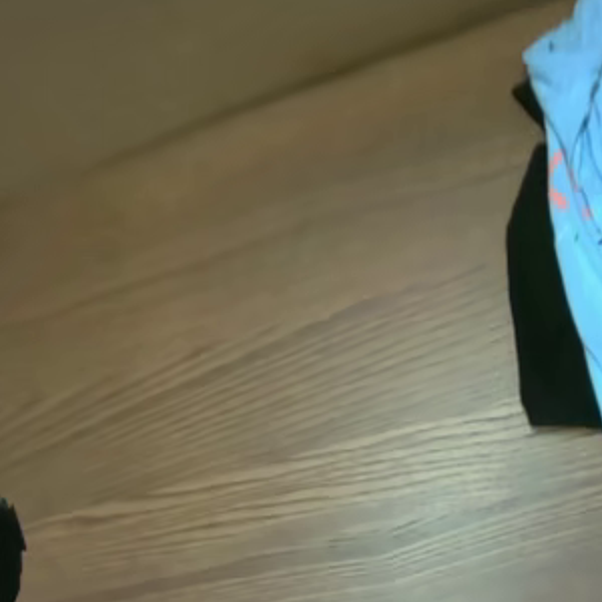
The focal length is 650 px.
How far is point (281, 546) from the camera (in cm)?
52.9
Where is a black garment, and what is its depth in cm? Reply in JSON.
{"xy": [558, 398], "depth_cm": 50.2}
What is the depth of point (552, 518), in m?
0.48
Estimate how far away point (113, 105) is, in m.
0.66
